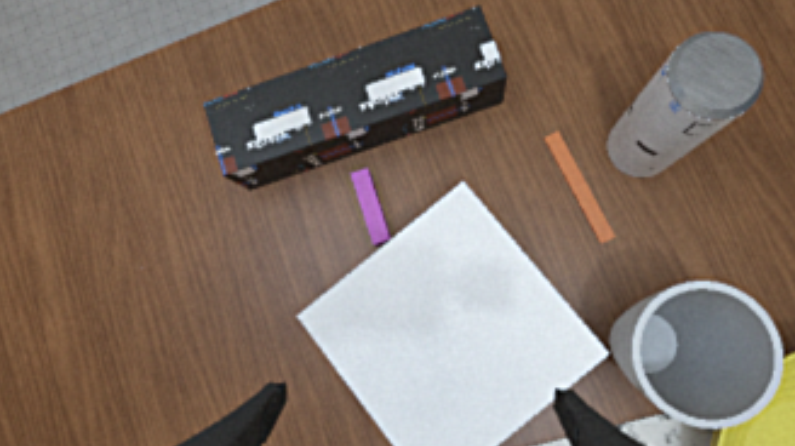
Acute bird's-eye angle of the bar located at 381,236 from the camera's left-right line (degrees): 72
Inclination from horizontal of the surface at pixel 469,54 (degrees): 0
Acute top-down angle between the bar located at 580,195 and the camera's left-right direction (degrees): 65
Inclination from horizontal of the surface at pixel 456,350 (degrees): 0
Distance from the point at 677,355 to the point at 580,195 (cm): 14.5
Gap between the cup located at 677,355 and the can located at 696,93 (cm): 9.0
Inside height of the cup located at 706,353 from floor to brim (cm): 10.0
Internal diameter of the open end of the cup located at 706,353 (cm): 7.5
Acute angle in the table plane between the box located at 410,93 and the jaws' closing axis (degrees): 20
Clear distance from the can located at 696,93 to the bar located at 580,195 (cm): 2.6
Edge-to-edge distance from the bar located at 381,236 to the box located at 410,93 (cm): 2.1
